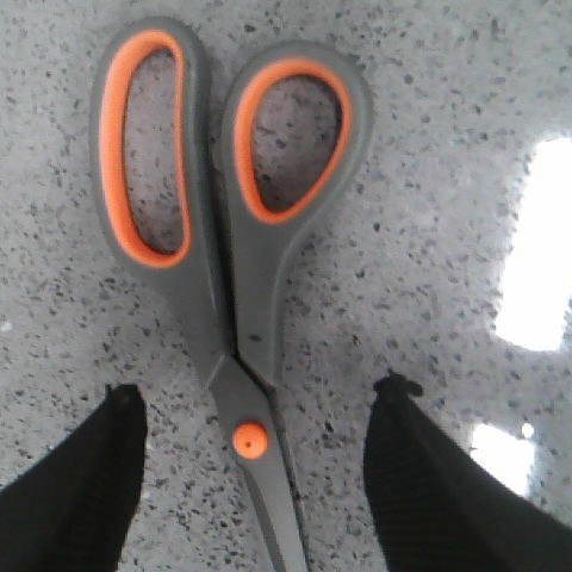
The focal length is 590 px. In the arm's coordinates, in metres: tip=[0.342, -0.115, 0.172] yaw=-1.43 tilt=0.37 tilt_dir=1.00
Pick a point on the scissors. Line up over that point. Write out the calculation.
Scissors: pixel (231, 328)
Where the gripper would land: (305, 357)
Error right in the image ≈ -0.021 m
Error up in the image ≈ 0.007 m
Image right, in the arm's axes = (cos(yaw), sin(yaw)) = (cos(-1.43), sin(-1.43)) = (0.140, -0.990)
Image up, in the arm's axes = (-sin(yaw), cos(yaw)) = (0.990, 0.140)
Move = error right · image right + error up · image up = -0.021 · (0.140, -0.990) + 0.007 · (0.990, 0.140) = (0.004, 0.022) m
Target = tip + move = (0.342, -0.115) + (0.004, 0.022) = (0.346, -0.093) m
Length of the move = √(0.004² + 0.022²) = 0.022 m
Already lined up (within 0.02 m)? 0.022 ≥ 0.02, so no
